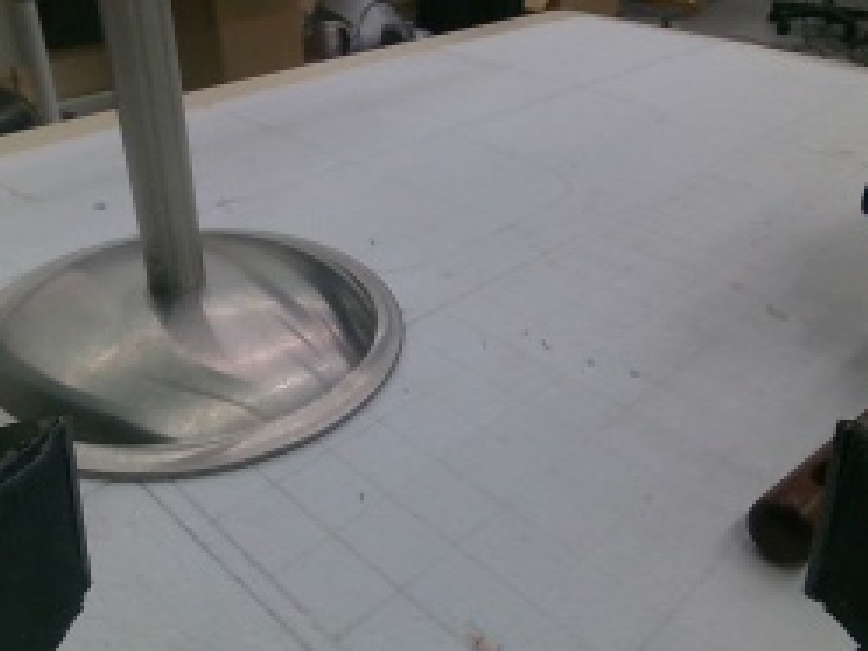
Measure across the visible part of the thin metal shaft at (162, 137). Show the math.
Real span ≈ 1.7 cm
Edge pixels: (127, 144), (182, 134)
Span in the image = √((182 − 127)² + (144 − 134)²) = 56 px
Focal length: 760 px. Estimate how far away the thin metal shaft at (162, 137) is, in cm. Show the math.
Depth = focal length × real span / span in the image = 760 × 1.7 / 56 = 23.1 cm
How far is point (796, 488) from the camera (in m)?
0.186
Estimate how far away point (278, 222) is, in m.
0.340
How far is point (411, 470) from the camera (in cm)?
21.0
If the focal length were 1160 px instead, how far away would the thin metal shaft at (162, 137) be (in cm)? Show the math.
Depth = focal length × real span / span in the image = 1160 × 1.7 / 56 = 35.2 cm
